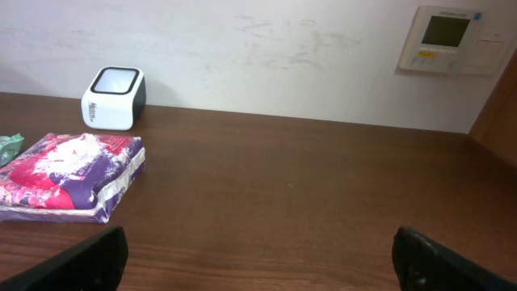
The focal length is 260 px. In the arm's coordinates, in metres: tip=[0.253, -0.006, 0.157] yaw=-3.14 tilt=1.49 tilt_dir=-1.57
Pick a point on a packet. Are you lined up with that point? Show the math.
Packet: at (73, 175)
Spot straight below the gripper: below the picture
Offset right in the picture: about -0.193 m
Offset up in the picture: about 0.164 m
Picture right, in the arm's axes = (cos(yaw), sin(yaw)) = (cos(-3.14), sin(-3.14)) = (-1.000, -0.002)
Picture up, in the arm's axes = (-sin(yaw), cos(yaw)) = (0.002, -1.000)
Move = offset right * picture right + offset up * picture up = -0.193 * (-1.000, -0.002) + 0.164 * (0.002, -1.000) = (0.193, -0.164) m
Target = tip + move = (0.253, -0.006) + (0.193, -0.164) = (0.446, -0.170) m
Distance to move = sqrt(0.193^2 + (-0.164)^2) = 0.253 m
Lined up (within 0.02 m)? 0.253 >= 0.02, so no
